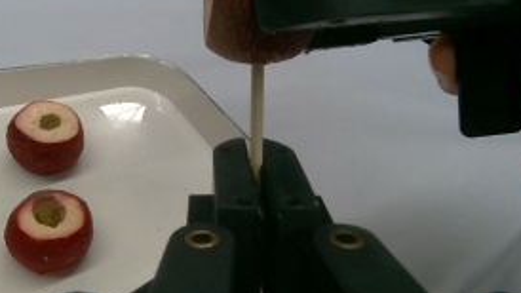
Prompt: Which lies at the greater depth: the wooden skewer or the red speckled fruit at <48, 227>?
Response: Given the wooden skewer and the red speckled fruit at <48, 227>, the farther one from the lens is the red speckled fruit.

Prompt: I need the width of the red speckled fruit at <48, 227>. Roughly is fine.
Response: The span of the red speckled fruit at <48, 227> from edge to edge is 1 in.

Prompt: Between the wooden skewer at <259, 107> and the red speckled fruit at <48, 227>, what's the distance? Roughly is fine.
Response: The distance from the wooden skewer at <259, 107> to the red speckled fruit at <48, 227> is 4 in.

